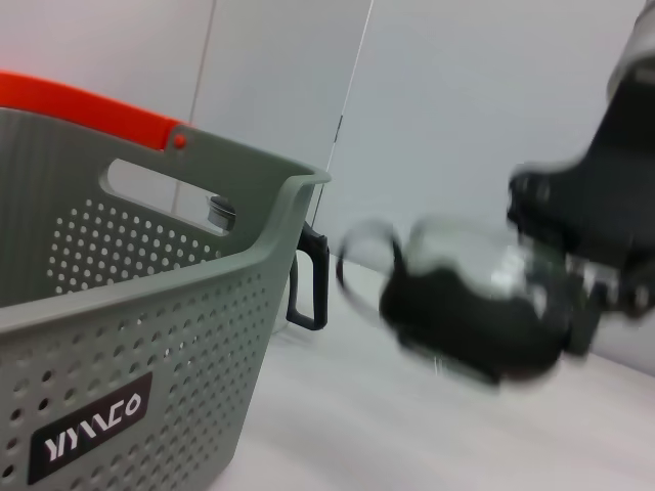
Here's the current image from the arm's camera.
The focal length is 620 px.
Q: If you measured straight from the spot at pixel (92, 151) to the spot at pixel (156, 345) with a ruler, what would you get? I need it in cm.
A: 24 cm
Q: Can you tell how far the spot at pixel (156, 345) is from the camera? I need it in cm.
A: 25 cm
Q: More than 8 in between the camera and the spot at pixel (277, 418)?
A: yes
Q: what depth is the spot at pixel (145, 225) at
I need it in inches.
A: 17 in
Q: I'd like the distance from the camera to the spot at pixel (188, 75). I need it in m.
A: 0.59 m
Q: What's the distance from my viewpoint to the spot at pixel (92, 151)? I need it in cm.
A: 44 cm
